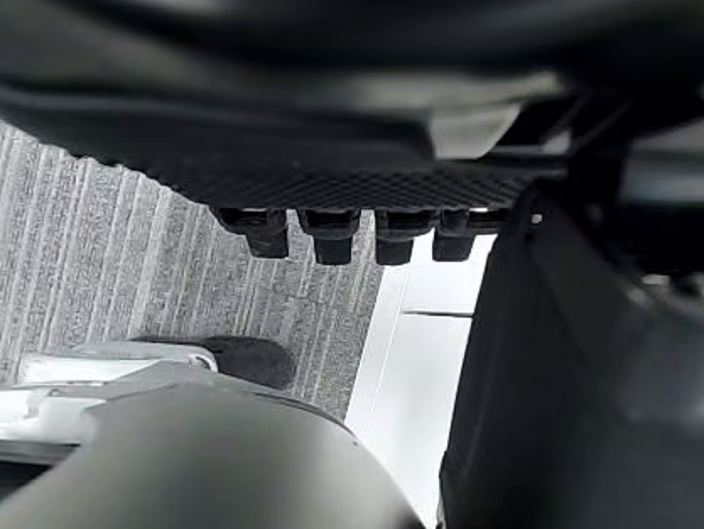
Which has more distance from the camera: the spot at pixel (463, 514) or the spot at pixel (81, 337)?
That would be the spot at pixel (81, 337).
hey which is further back, the spot at pixel (53, 327) or the spot at pixel (355, 489)
I'd go with the spot at pixel (53, 327).
More than 30 centimeters between the camera and the spot at pixel (380, 289)?
Yes
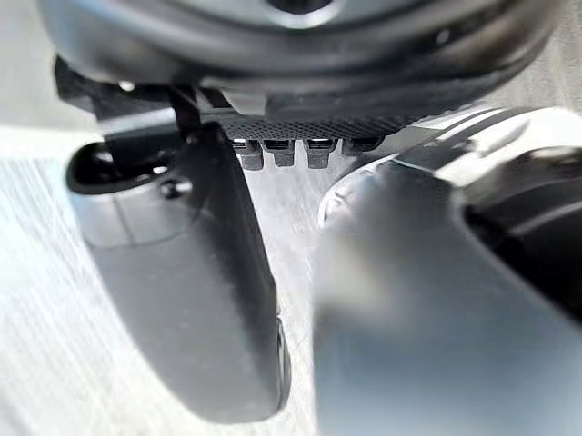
Which has more distance from the camera: the spot at pixel (108, 262) or the spot at pixel (512, 223)?
That would be the spot at pixel (512, 223).
hey which is further back, the spot at pixel (498, 315) or the spot at pixel (386, 264)
I'd go with the spot at pixel (386, 264).
More than 10 centimeters between the camera and the spot at pixel (266, 409)?
No
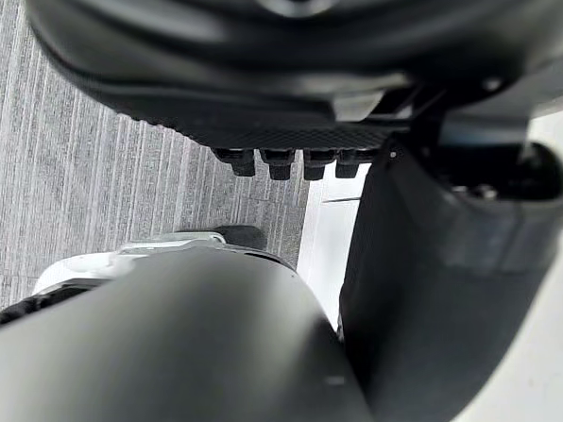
Which has more distance from the camera: the spot at pixel (39, 150) or the spot at pixel (213, 330)?
That would be the spot at pixel (39, 150).
hey which is further back, the spot at pixel (531, 134) or the spot at pixel (403, 226)
I'd go with the spot at pixel (531, 134).
More than 4 centimeters between the camera and the spot at pixel (117, 331)?
Yes
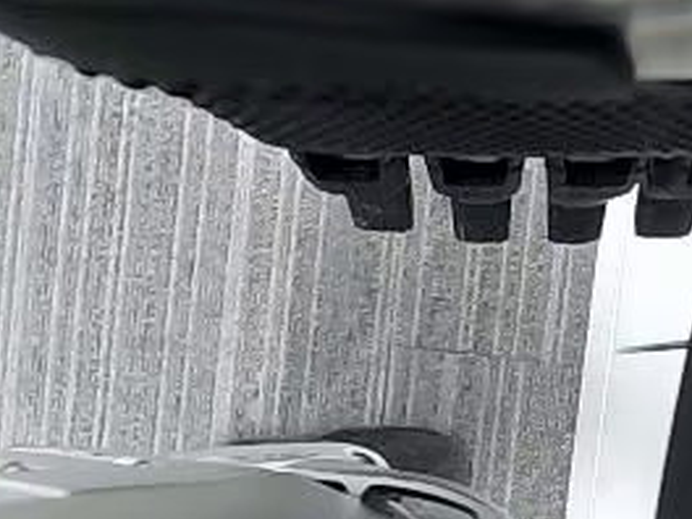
Which has more distance from the camera: the spot at pixel (355, 82) or the spot at pixel (370, 378)?
That would be the spot at pixel (370, 378).
hey which is further back, the spot at pixel (386, 14) or the spot at pixel (252, 420)
I'd go with the spot at pixel (252, 420).
More than 20 centimeters between the camera and the spot at pixel (216, 103)?
No
